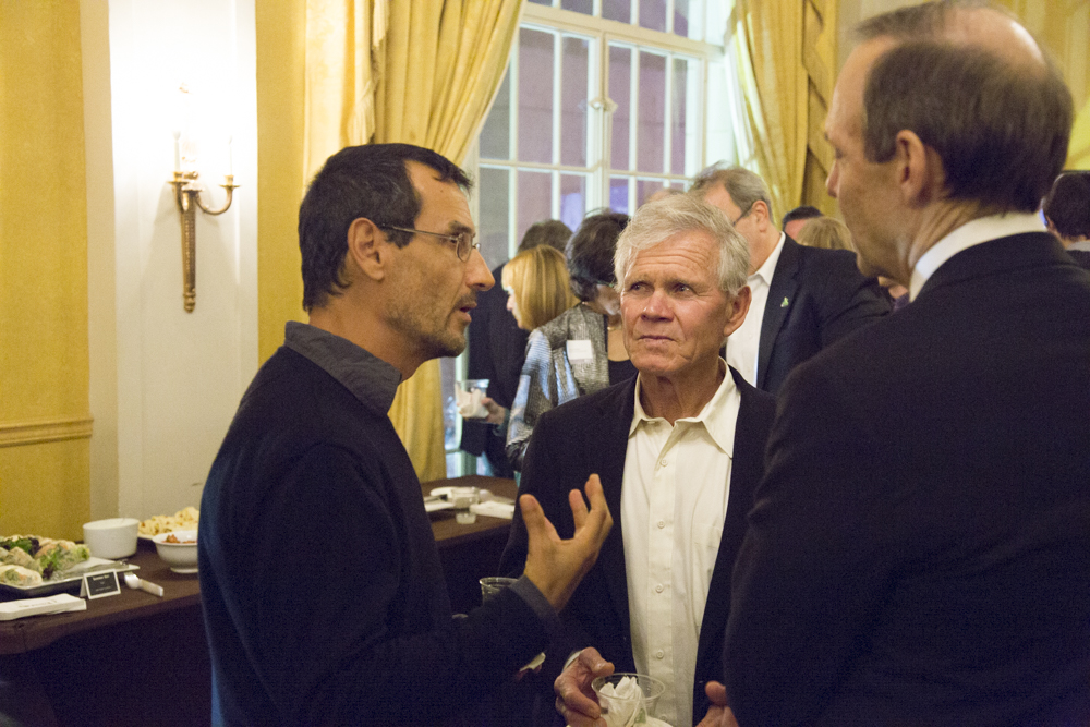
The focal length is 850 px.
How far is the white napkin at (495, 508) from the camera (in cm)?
307.6
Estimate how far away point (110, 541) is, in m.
2.461
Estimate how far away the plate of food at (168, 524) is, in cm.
263.7
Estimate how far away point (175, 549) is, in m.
2.357
